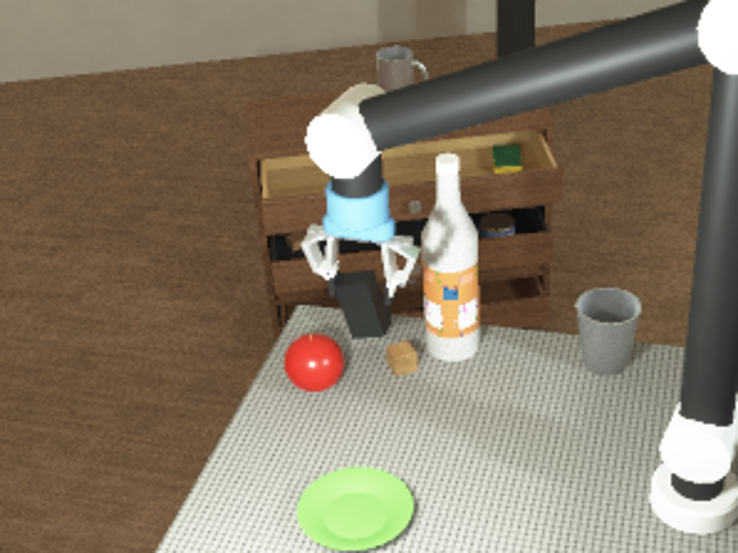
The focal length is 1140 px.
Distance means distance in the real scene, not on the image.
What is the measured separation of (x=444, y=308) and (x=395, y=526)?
13.76 inches

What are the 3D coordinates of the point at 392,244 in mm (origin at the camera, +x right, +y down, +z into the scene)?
(28, -38, 1358)

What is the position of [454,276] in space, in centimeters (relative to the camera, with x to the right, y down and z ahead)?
(11.5, 0.0, 154.1)

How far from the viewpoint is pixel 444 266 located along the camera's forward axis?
153.4 cm

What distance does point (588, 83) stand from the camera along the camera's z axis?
1.11 m

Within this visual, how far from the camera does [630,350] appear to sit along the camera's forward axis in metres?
1.56

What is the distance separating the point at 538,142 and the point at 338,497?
4.366 feet

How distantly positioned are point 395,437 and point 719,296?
1.643 feet

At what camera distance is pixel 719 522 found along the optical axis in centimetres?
130.4

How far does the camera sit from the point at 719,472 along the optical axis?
4.130ft

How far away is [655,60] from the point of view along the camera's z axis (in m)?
1.06

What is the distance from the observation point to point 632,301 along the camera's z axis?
1.56 meters

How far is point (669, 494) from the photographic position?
132.4 cm

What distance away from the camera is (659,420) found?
148.6cm

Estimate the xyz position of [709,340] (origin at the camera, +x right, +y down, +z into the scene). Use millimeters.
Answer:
(355, 67, 1191)

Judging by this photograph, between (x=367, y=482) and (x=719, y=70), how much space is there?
0.65 m
